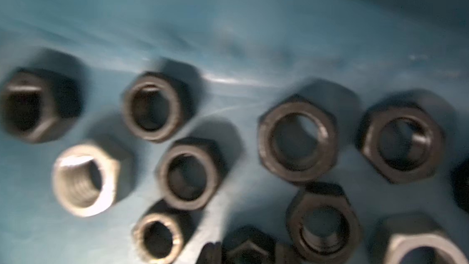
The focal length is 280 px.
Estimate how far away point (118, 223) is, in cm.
11.1
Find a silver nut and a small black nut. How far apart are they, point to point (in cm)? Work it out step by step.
Silver nut: at (90, 178), depth ~ 10.4 cm
Small black nut: at (248, 245), depth ~ 9.0 cm
Gap across the image ~ 6.1 cm
Depth gap = 10.4 - 9.0 = 1.4 cm
Distance = sqrt(gap across the image**2 + depth gap**2) = sqrt(6.1**2 + 1.4**2) = 6.3 cm
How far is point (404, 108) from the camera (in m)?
0.082
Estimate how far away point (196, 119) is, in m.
0.102
